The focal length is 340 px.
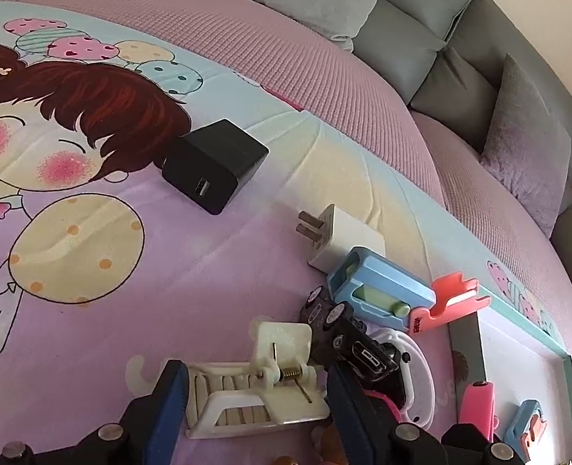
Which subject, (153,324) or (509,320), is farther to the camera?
(509,320)

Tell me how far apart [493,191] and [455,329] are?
21.61 inches

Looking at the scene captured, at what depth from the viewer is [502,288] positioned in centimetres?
34.6

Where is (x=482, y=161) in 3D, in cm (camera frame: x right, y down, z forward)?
(50.1, -19.8, 74.1)

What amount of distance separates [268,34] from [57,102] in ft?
1.304

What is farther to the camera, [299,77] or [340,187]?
[299,77]

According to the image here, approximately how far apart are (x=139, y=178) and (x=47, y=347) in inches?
4.04

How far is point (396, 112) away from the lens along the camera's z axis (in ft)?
1.874

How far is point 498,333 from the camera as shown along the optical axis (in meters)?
0.274

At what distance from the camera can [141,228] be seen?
0.504ft

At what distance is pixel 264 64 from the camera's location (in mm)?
381

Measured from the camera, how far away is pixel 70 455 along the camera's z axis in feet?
0.187

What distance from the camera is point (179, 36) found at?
1.114 ft

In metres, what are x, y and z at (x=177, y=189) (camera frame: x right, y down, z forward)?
(-0.060, -0.025, 0.180)

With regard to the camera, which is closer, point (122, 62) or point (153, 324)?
point (153, 324)

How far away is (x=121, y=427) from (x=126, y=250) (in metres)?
0.093

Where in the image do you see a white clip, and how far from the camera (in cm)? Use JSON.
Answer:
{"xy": [257, 388], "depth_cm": 10.1}

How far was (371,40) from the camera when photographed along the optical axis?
2.444ft
